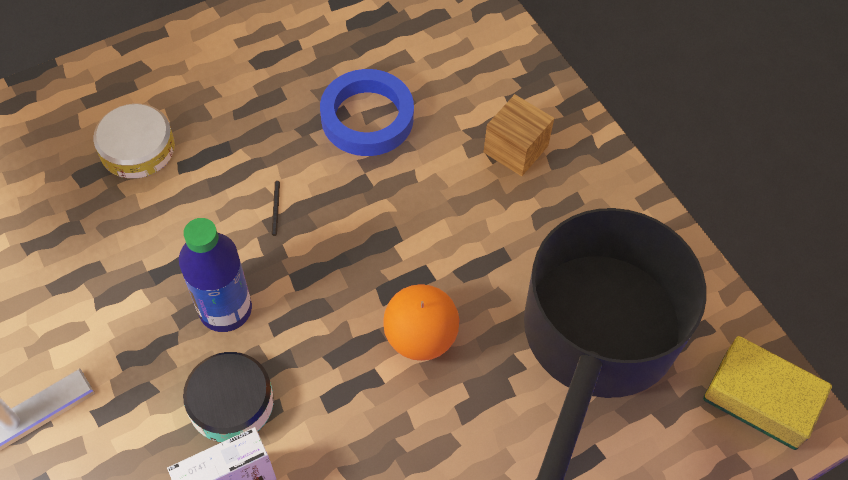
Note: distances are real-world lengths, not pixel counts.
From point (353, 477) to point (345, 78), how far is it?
47.1 cm

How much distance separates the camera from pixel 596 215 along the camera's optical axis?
1.042 m

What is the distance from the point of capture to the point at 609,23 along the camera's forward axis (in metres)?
2.250

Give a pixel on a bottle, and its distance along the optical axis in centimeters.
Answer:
(214, 277), 96.7 centimeters

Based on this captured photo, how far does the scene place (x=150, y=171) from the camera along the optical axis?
1149 mm

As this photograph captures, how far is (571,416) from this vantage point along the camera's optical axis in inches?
35.93

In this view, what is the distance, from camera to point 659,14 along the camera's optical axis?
2266 millimetres

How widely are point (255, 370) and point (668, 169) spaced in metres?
1.271

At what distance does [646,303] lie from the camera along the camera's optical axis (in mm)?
1087

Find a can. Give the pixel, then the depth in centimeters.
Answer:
[228, 395], 99.2 centimeters

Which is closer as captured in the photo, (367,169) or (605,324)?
(605,324)

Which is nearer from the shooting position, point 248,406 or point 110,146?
point 248,406

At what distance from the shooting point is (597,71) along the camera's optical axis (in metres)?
2.182

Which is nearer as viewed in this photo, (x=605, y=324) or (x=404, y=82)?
(x=605, y=324)

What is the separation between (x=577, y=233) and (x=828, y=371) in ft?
3.282

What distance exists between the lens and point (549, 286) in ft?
3.590

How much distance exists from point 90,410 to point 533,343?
44.9cm

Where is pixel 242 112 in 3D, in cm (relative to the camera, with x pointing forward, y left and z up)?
(120.5, 21.4, 15.0)

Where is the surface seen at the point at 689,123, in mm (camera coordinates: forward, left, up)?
(2118, -549, 241)
